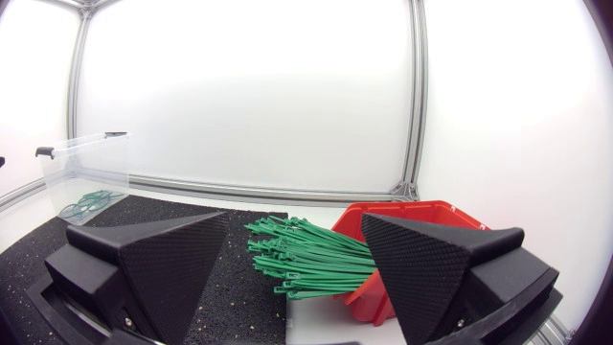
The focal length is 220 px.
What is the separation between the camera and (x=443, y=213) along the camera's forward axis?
0.317 metres

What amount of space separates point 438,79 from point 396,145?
244mm

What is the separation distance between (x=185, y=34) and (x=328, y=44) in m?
0.447

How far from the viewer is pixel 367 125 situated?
0.610m

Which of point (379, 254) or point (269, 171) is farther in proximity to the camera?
point (269, 171)

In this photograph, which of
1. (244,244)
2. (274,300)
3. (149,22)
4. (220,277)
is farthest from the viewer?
(149,22)

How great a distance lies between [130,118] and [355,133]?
2.468ft

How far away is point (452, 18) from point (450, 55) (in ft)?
0.352

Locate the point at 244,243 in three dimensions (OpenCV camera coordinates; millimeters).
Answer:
(-98, 152, 375)

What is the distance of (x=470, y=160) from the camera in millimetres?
375

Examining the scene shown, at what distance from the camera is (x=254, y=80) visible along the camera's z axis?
0.578 m

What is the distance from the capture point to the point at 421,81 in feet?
1.786

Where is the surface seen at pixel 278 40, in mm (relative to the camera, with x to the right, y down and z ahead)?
(-55, -346, 554)

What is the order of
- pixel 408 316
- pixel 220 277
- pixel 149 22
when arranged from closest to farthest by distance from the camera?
1. pixel 408 316
2. pixel 220 277
3. pixel 149 22

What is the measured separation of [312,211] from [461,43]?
0.595 metres

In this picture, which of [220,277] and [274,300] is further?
[220,277]

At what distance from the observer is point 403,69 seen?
0.574 meters

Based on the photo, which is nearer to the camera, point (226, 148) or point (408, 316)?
point (408, 316)

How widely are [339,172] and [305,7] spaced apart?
515mm

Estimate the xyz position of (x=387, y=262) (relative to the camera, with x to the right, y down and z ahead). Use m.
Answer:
(0.036, 0.041, 0.076)

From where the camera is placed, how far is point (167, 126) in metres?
0.597

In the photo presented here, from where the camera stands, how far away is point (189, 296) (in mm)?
63

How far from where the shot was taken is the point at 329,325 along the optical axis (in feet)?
0.706
